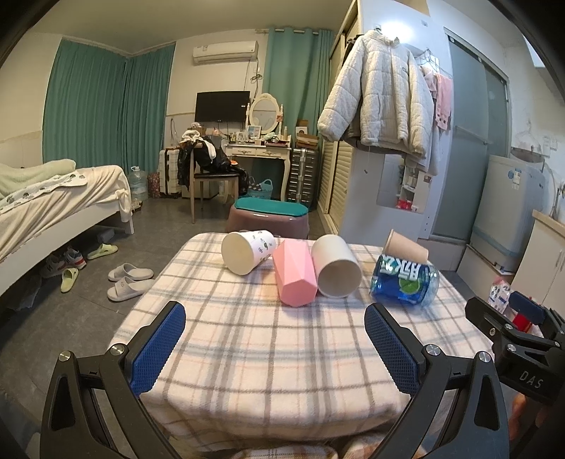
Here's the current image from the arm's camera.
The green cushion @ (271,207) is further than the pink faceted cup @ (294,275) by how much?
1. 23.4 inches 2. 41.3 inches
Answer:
1.
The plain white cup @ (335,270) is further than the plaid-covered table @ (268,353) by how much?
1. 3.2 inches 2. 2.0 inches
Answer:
1.
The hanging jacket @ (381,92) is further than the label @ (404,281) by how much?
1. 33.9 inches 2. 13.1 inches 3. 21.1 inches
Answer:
3.
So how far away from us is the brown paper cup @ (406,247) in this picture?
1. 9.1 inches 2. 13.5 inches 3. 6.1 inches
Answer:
2.
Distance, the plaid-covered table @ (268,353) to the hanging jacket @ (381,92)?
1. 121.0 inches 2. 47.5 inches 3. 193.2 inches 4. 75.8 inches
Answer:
2.
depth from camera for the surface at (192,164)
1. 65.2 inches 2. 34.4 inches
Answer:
1.
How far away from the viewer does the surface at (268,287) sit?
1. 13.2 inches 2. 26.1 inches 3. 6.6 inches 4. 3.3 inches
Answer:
1.
